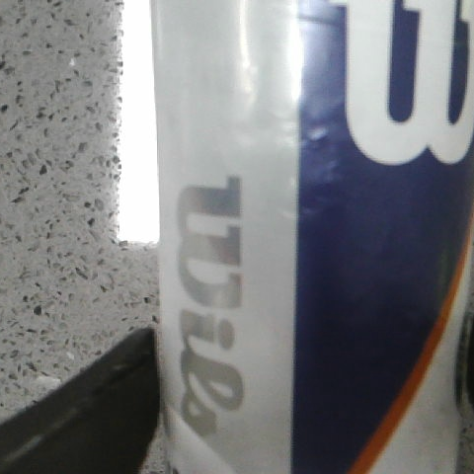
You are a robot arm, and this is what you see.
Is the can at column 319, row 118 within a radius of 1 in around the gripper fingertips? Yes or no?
no
